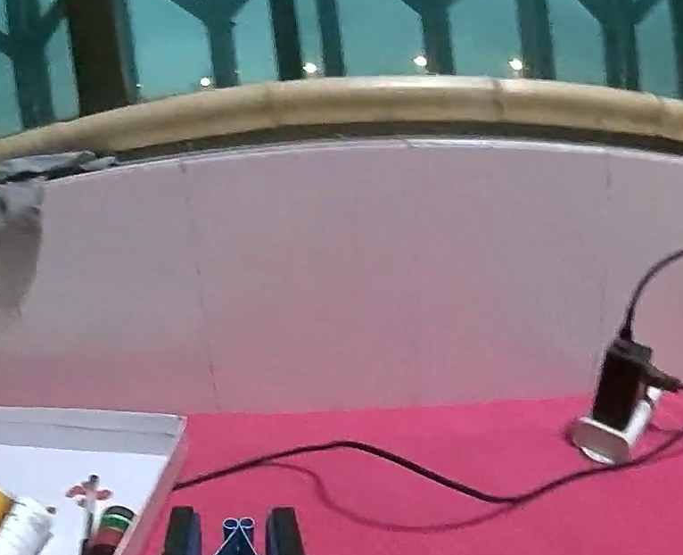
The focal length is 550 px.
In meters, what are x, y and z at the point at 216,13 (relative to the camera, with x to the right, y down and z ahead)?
(-0.142, -0.346, 0.640)

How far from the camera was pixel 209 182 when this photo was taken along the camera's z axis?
46.5 cm

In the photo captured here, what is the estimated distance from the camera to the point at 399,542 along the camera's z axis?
13.76 inches

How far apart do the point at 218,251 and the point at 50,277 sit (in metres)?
0.17

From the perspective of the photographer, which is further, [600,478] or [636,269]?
[636,269]

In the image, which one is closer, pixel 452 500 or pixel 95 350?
pixel 452 500

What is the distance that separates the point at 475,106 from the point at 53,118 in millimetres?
527

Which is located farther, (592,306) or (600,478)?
(592,306)

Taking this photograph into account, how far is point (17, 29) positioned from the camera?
1.999 ft

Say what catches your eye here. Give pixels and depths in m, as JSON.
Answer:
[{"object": "tray", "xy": [169, 463], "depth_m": 0.380}]

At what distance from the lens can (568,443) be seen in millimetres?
454

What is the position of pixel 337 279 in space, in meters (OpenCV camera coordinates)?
(-0.003, 0.002, 0.493)

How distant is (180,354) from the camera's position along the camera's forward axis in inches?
19.92

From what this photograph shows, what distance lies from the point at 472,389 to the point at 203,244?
29.0 centimetres

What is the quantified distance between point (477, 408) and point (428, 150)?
245mm

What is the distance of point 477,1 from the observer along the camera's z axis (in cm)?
64.5

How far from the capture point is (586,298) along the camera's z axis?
50.7cm

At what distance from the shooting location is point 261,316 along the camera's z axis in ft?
1.64
